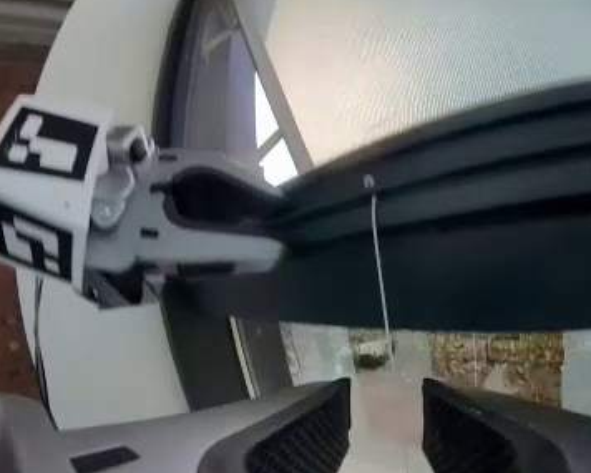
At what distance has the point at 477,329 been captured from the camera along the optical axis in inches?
4.36

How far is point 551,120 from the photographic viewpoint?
70mm

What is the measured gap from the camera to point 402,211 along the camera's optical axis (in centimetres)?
13.0

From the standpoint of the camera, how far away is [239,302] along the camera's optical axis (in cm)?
32.0

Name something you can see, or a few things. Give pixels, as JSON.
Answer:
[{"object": "thin cord", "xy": [379, 277]}]

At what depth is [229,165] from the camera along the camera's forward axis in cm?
21.7

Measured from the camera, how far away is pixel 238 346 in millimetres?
504

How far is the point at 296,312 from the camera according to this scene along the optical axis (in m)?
0.235

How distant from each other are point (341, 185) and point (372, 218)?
0.118 ft

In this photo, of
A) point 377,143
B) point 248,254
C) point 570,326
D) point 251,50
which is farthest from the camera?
point 251,50

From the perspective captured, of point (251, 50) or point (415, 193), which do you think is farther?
point (251, 50)

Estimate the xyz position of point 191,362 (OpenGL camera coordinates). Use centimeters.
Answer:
(-20.6, -22.6, -45.4)

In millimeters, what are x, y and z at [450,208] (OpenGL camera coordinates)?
(75, 16, -107)

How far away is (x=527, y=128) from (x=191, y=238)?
0.635 feet

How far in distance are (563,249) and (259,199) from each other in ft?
0.687

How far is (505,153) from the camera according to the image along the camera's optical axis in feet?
0.290

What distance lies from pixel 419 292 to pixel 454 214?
0.057 metres

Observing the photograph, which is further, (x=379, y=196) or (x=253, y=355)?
(x=253, y=355)
